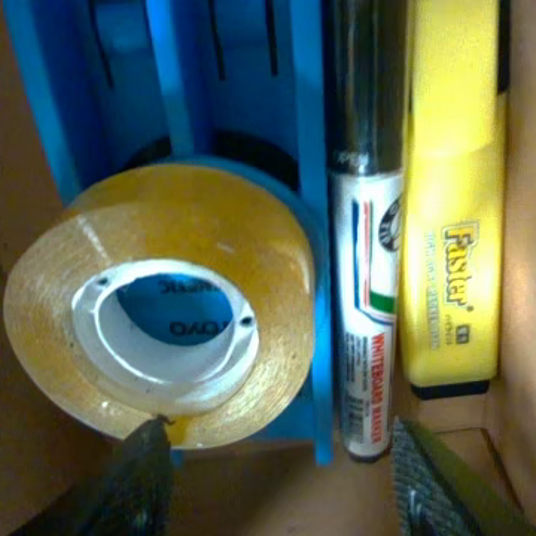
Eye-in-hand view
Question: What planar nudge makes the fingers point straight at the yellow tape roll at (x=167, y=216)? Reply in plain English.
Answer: Needs 1.9 cm to the left and 4.6 cm up to point at the yellow tape roll at (x=167, y=216).

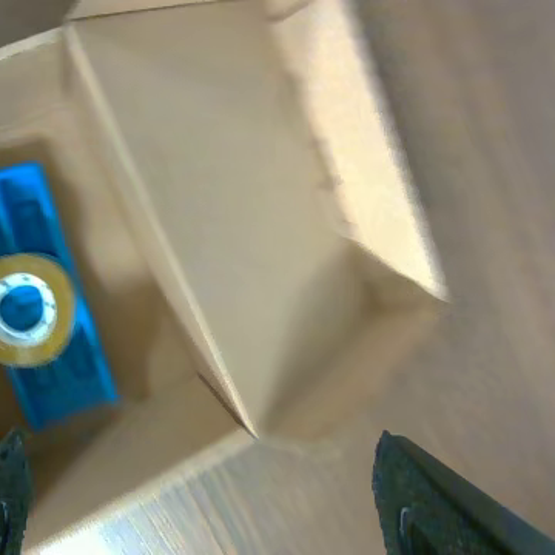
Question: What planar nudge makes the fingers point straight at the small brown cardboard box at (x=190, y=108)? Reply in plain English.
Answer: Needs 0.8 cm to the left and 4.4 cm up to point at the small brown cardboard box.

